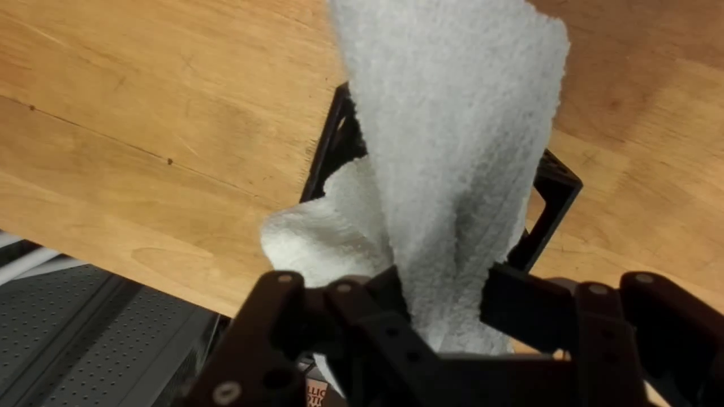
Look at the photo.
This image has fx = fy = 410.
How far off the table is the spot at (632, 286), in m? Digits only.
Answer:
0.230
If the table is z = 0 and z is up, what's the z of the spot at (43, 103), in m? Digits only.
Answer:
0.000
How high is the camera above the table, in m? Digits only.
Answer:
0.343
